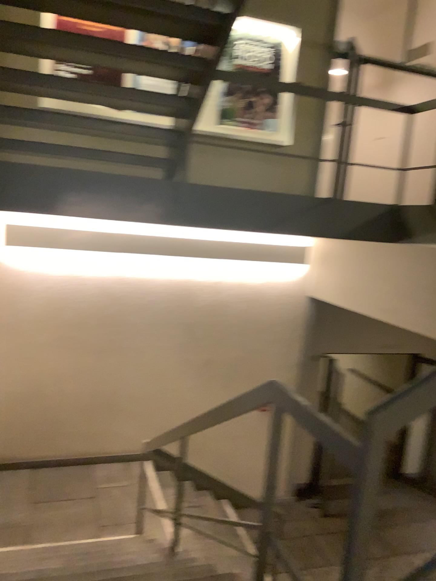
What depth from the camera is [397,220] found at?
14.9ft

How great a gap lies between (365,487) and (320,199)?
337 centimetres

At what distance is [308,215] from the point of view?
14.0 ft

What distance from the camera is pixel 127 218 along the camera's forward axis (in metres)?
3.86

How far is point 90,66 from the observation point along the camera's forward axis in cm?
288

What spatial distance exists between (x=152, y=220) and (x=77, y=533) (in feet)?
9.71

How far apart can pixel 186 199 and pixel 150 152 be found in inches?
19.6

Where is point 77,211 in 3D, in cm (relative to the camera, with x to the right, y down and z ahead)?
(-108, -56, 374)

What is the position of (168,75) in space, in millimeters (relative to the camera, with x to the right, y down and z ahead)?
(-300, -1278, 2957)

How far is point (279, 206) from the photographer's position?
165 inches

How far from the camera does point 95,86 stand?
3.03 meters

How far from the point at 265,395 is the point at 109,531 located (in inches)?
131

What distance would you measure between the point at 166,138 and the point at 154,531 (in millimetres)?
3386

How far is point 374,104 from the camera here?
4.23 m

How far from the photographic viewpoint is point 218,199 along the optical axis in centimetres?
403

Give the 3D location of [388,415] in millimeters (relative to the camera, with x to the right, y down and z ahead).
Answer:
(420, 322, 1187)

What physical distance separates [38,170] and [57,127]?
348 millimetres

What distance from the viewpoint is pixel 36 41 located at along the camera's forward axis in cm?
271
